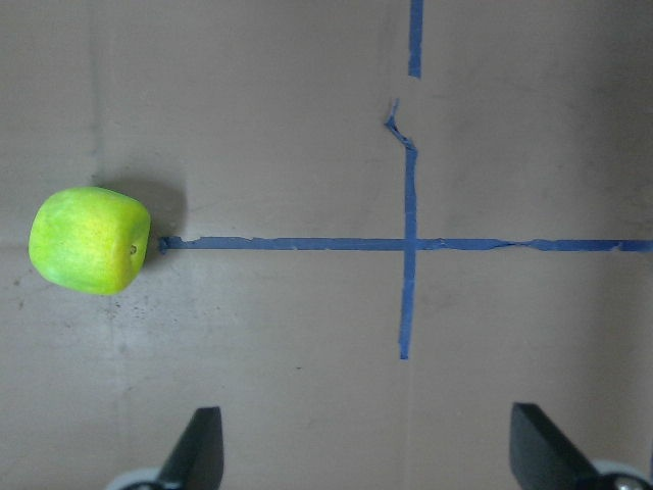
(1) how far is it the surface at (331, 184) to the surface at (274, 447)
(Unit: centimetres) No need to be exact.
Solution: 24 centimetres
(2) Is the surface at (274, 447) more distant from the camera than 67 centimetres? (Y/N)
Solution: N
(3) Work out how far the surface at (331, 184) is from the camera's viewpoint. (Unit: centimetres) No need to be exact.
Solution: 39 centimetres
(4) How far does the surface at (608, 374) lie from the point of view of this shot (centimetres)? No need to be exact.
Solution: 42 centimetres
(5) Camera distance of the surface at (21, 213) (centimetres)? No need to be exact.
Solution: 39 centimetres
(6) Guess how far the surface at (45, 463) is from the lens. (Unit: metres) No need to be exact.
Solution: 0.42 metres
